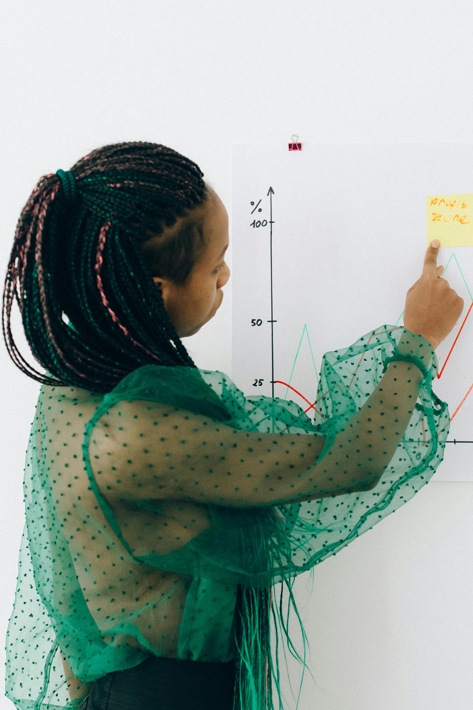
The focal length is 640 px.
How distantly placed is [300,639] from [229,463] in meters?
0.47

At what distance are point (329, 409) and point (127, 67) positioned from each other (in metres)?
0.61

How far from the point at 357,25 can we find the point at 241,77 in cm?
18

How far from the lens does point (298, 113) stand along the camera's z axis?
955 millimetres

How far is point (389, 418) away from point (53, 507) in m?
0.38

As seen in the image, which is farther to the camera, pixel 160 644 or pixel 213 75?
pixel 213 75

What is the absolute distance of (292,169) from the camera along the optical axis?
95 cm

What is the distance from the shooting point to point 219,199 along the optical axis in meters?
0.72

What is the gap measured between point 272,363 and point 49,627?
1.52 feet

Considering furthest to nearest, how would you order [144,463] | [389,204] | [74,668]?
[389,204] > [74,668] > [144,463]

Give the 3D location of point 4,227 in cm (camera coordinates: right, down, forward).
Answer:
(-36, -20, 102)

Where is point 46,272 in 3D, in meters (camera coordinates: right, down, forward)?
(-0.19, -0.08, 0.64)

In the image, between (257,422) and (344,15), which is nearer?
(257,422)

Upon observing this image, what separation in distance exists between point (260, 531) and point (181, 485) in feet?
0.40

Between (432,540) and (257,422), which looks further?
(432,540)

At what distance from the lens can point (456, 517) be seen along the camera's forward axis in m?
0.94

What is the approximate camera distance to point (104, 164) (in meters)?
0.67

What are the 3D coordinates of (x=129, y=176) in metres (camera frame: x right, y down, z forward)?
(-0.11, -0.18, 0.66)

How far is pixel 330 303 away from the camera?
3.09 ft

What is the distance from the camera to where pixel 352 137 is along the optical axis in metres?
0.95

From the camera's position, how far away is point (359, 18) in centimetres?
95

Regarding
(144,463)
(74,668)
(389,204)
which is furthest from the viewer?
(389,204)

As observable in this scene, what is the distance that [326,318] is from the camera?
94 cm
